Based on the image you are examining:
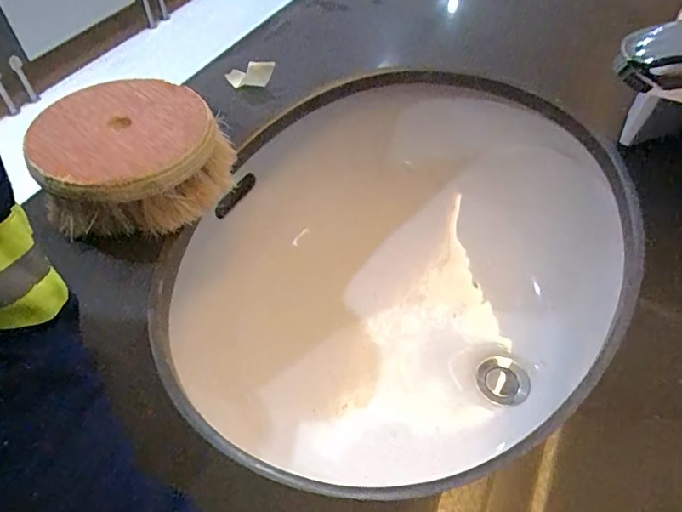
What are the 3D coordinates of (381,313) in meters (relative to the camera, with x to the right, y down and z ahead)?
(0.045, 0.063, 0.547)

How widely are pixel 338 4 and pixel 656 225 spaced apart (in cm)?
46.8

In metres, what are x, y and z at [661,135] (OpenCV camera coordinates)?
(0.265, -0.100, 0.411)

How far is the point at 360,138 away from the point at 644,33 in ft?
1.095

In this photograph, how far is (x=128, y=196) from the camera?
1.122 ft

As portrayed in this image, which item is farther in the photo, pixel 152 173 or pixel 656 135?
pixel 656 135

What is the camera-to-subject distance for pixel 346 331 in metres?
0.522

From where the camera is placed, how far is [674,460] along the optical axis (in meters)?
0.371

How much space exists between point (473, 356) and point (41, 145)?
43.6cm

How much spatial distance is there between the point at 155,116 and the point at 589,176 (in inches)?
16.72

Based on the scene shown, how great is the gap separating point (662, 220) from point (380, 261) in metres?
0.288

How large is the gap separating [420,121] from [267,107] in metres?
0.189

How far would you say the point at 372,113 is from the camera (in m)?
0.537

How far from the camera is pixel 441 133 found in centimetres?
60.1

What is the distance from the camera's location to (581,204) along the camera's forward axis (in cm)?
55.6

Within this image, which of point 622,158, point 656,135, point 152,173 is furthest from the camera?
point 622,158

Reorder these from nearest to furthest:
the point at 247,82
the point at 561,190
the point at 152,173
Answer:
1. the point at 152,173
2. the point at 247,82
3. the point at 561,190

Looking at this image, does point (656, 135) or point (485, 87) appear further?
point (485, 87)

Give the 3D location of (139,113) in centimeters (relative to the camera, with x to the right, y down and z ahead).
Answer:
(-15.5, -11.0, 38.2)

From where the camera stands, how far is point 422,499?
0.824 feet

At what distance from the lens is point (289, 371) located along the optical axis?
480mm

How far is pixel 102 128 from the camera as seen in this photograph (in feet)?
1.212

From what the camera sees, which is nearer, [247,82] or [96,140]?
[96,140]
